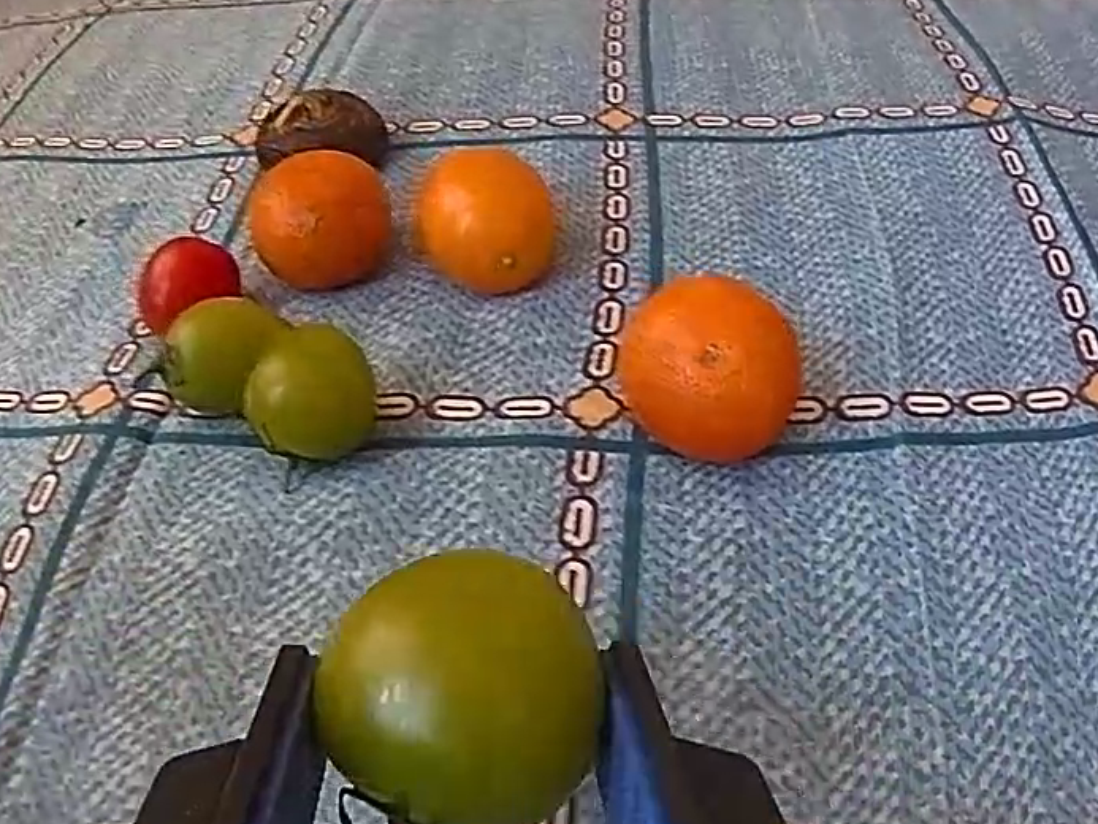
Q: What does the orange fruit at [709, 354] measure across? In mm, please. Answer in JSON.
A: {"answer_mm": 38}
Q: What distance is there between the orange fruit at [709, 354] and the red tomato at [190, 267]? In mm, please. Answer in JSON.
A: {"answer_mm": 134}
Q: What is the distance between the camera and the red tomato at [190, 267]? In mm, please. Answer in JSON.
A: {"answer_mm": 245}
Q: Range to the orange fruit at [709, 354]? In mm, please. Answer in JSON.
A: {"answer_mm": 190}
